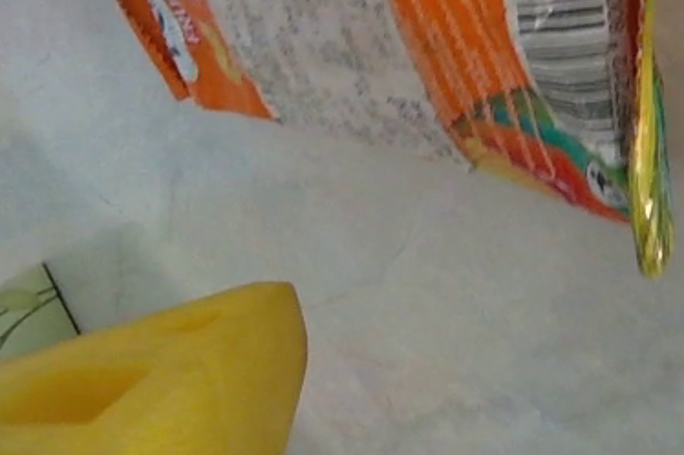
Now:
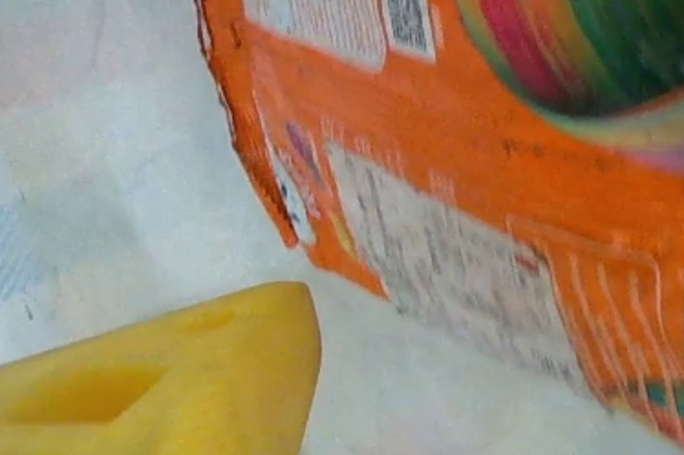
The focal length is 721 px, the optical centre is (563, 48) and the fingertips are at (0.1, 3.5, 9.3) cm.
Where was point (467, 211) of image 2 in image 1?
out of view
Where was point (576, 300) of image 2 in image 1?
[410, 4]
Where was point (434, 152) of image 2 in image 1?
out of view
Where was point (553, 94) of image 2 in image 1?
out of view
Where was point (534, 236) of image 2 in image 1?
out of view
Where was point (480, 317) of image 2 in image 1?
[338, 75]
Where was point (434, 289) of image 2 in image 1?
[297, 62]
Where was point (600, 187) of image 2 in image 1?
out of view
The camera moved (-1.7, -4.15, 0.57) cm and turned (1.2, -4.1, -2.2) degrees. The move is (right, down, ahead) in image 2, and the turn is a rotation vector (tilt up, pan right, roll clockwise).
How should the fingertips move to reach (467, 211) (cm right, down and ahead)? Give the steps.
In image 1: out of view, so can't triangulate
Depth ≈ 11.3 cm
Right of the camera = (x - centre x) * depth / focal length = (467 - 563) * 11.3 / 721 = -1.5 cm
Down from the camera = (y - centre y) * depth / focal length = (211 - 48) * 11.3 / 721 = 2.6 cm
Offset = (right, down, depth) - fingertips = (-1.5, 2.6, 11.3) - (0.1, 3.5, 9.3) = (-1.6, -0.9, 2.0) cm
Is that point where the fingertips would close? no
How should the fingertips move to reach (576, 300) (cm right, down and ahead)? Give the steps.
In image 1: (410, 4)
Lens distortion: small
With the camera's turn undone = (410, 4) rotated by (-1.2, 4.1, 2.2) degrees = (465, 15)
Parallax in y = 15 - 300 = -285 px
Pixels from centre = 15 - 48 = -33 px
Depth = (focal length * move down - pixels from centre * move ahead) / parallax = (721 * (-4.15) - (-33) * 0.57) / (-285) = (-2992.15 - (-18.81)) / (-285) = -2973.34 / (-285) = 10.4 cm
Right of the camera = (x - centre x) * depth / focal length = (576 - 563) * 10.4 / 721 = 0.2 cm
Down from the camera = (y - centre y) * depth / focal length = (300 - 48) * 10.4 / 721 = 3.6 cm
Offset = (right, down, depth) - fingertips = (0.2, 3.6, 10.4) - (0.1, 3.5, 9.3) = (0.1, 0.1, 1.1) cm
Is that point where the fingertips would close? maybe
